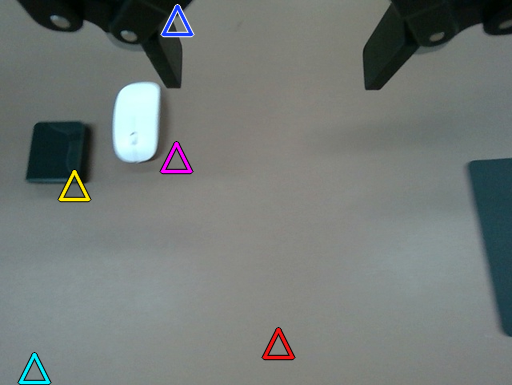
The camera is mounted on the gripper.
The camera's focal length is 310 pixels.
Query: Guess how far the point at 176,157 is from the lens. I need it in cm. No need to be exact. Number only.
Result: 41
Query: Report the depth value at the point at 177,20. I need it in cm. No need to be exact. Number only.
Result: 45
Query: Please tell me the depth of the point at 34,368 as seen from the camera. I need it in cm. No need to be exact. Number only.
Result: 37
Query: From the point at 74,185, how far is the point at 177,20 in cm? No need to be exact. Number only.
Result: 28
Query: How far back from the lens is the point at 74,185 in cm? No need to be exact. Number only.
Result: 41
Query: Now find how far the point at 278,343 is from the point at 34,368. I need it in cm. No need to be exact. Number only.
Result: 29
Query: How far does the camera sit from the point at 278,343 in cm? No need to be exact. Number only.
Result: 36
